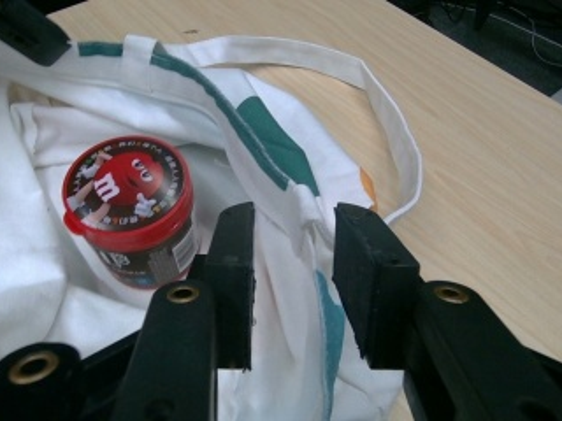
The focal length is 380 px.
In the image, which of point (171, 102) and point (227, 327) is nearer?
point (227, 327)

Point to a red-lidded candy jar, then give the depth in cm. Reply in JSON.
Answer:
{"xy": [130, 211], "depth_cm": 18.2}

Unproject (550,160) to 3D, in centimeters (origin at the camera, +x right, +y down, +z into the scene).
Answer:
(23.1, -4.3, 33.7)

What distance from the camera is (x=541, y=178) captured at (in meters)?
0.33

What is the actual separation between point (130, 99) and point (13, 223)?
111mm

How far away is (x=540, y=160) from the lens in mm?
335

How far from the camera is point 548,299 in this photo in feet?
0.87

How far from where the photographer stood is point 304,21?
1.350 ft

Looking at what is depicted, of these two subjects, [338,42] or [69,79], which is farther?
[338,42]

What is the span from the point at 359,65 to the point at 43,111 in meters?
0.27

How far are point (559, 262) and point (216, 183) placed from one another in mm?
255

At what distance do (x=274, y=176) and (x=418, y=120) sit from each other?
0.20 metres

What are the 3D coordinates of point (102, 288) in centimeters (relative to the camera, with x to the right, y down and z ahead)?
(-11.2, 4.9, 23.4)

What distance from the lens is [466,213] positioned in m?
0.30

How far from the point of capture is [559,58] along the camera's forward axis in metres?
1.56

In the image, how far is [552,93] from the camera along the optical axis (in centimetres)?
144.1

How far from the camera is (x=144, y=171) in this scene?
0.19m

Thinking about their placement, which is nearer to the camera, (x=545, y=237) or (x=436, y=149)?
(x=545, y=237)
